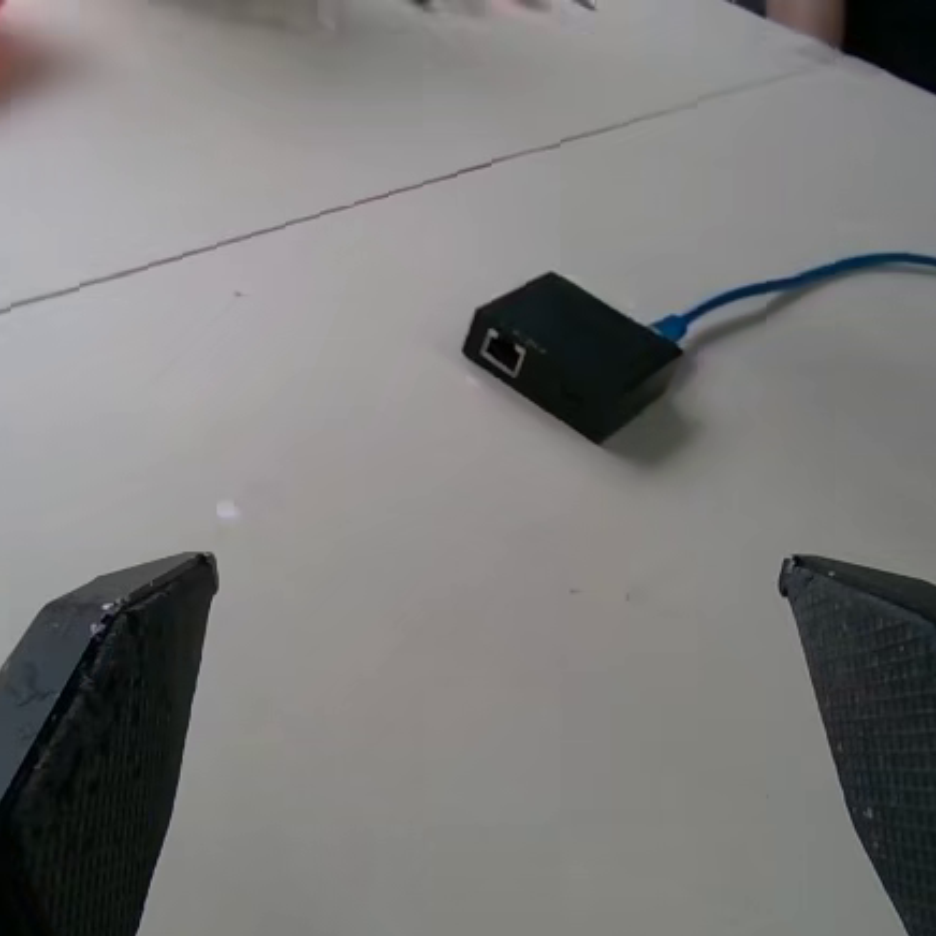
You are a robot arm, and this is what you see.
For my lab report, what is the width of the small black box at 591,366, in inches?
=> Approximately 2.3 inches.
